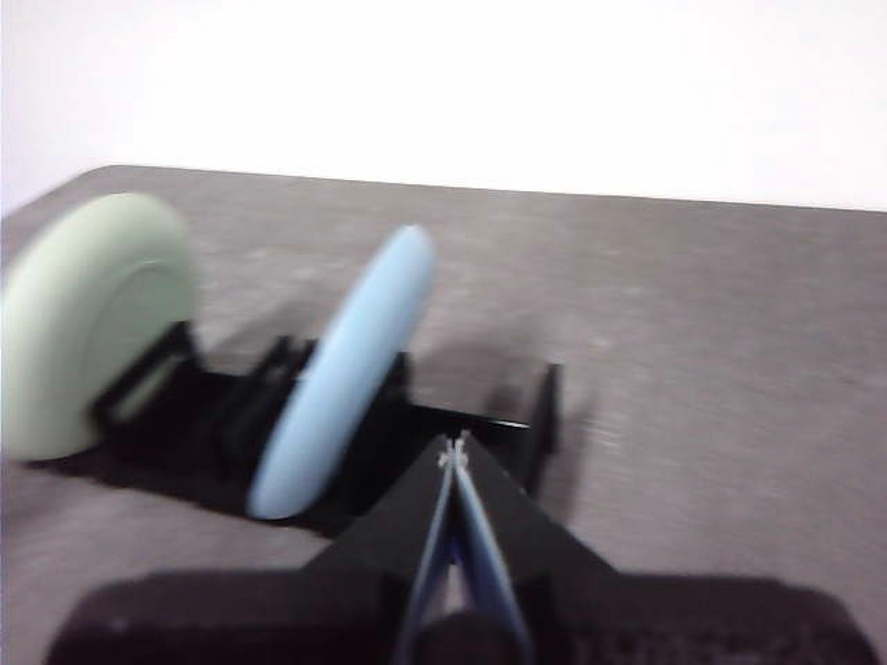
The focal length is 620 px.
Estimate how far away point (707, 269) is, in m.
0.61
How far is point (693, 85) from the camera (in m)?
0.67
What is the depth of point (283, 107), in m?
0.84
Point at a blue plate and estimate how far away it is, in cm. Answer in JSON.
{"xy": [340, 392], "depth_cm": 31.1}
